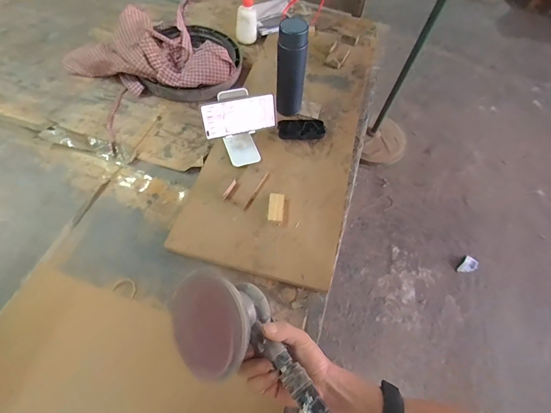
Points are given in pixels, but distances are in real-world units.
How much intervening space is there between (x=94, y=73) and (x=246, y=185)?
1.771 feet

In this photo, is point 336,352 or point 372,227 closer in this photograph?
point 336,352

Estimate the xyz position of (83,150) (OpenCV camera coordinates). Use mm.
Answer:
(-430, -127, 687)

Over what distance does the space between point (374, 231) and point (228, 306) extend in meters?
1.396

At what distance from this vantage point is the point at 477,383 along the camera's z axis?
1.252 metres

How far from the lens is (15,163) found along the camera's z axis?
0.667 m

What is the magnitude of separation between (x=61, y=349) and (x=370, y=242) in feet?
4.563

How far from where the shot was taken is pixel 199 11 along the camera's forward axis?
3.453 feet

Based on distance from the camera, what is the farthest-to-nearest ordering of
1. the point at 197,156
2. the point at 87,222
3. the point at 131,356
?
the point at 197,156 > the point at 87,222 > the point at 131,356

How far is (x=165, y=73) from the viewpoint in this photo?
747 millimetres

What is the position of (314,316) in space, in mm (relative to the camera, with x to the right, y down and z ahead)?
(70, 197, 547)

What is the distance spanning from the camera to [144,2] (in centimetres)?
103.7

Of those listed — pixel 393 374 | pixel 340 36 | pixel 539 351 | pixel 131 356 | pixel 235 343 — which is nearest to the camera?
pixel 235 343

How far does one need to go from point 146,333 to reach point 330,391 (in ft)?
1.021

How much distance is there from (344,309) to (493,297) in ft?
2.461

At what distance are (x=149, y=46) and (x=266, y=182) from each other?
1.432ft

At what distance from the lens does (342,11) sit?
1.103 metres

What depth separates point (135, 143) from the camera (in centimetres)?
72.2

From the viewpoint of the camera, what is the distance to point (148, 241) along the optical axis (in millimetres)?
594

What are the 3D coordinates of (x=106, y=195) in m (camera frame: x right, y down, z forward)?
(-0.353, -0.022, 0.638)

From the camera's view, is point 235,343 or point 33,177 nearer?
point 235,343

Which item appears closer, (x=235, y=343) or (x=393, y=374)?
(x=235, y=343)

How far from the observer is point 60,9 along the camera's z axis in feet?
3.315
